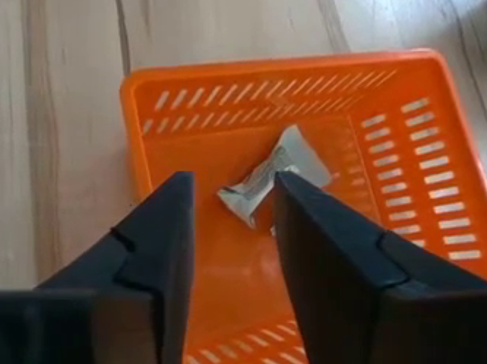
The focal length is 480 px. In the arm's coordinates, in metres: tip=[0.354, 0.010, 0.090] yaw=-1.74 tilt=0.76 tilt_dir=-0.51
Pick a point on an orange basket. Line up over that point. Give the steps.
Orange basket: at (372, 108)
Spot straight below the gripper: (150, 239)
Offset right in the picture ≈ 0.110 m
Offset up in the picture ≈ 0.068 m
Picture right, in the arm's axes = (cos(yaw), sin(yaw)) = (cos(-1.74), sin(-1.74)) = (-0.168, -0.986)
Picture up, in the arm's axes = (-sin(yaw), cos(yaw)) = (0.986, -0.168)
Move = offset right · picture right + offset up · picture up = 0.110 · (-0.168, -0.986) + 0.068 · (0.986, -0.168) = (0.049, -0.120) m
Goal = tip + move = (0.354, 0.010) + (0.049, -0.120) = (0.403, -0.110) m
Distance to move = √(0.049² + (-0.120)²) = 0.130 m
Lined up before moving (within 0.02 m)? 0.130 ≥ 0.02, so no
